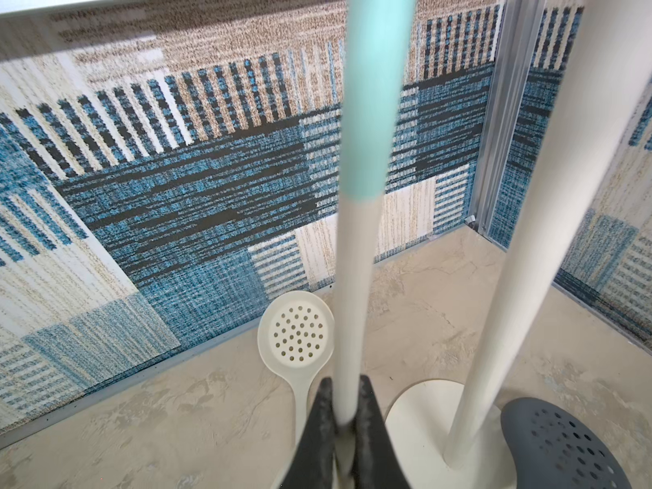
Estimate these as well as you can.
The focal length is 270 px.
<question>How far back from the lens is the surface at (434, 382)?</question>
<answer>32.3 centimetres</answer>
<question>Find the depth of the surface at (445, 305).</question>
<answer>39.3 centimetres</answer>
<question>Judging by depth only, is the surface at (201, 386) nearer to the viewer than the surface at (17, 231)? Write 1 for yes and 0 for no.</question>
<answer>0</answer>
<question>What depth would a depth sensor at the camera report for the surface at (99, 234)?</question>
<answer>32.2 centimetres</answer>
